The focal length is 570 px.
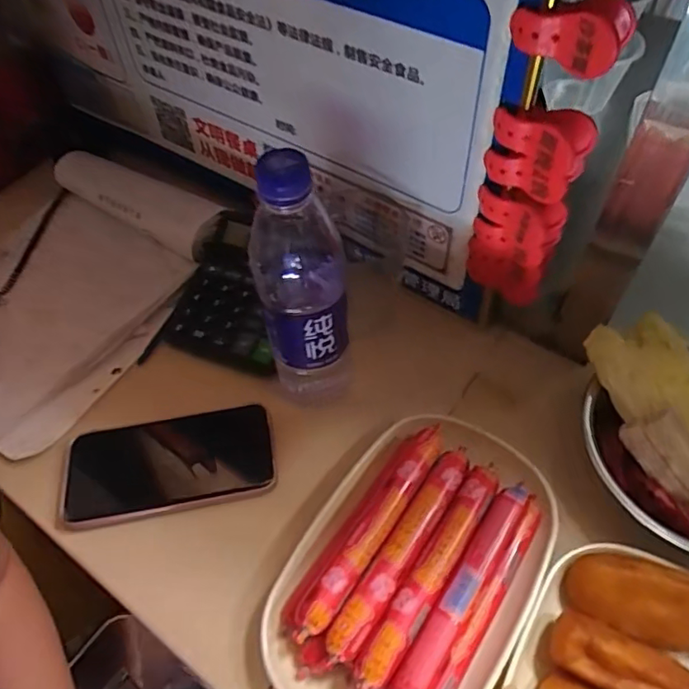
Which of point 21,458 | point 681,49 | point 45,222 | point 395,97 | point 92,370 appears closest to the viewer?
point 681,49

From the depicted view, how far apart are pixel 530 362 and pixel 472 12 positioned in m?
0.279

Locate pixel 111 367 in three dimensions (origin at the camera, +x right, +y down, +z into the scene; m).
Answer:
(-0.202, 0.020, 0.492)

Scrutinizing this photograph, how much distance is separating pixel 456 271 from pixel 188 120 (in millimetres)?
294

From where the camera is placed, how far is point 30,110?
0.631 metres

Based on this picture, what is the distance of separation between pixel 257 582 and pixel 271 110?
0.358 m

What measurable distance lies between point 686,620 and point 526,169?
11.29 inches

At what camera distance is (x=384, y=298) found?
1.690 ft

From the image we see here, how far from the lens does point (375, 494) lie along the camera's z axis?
38.2cm

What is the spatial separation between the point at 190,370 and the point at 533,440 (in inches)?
11.30

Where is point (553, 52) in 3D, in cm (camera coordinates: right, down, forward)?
(10.8, -15.1, 29.1)

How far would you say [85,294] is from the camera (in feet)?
1.734

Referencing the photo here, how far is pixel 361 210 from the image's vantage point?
1.565ft

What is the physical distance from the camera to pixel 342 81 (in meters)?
0.390

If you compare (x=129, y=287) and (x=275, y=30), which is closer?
(x=275, y=30)

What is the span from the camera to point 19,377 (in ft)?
1.611

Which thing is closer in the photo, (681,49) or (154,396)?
(681,49)

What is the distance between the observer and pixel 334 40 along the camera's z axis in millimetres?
368

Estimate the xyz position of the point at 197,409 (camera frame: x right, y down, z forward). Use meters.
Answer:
(-0.118, 0.052, 0.456)

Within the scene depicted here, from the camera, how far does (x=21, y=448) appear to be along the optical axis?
0.448 metres

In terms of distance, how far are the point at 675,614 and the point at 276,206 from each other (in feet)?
1.104

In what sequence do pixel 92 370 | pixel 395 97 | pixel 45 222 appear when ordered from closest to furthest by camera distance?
pixel 395 97
pixel 92 370
pixel 45 222

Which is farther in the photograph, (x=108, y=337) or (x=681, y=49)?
(x=108, y=337)
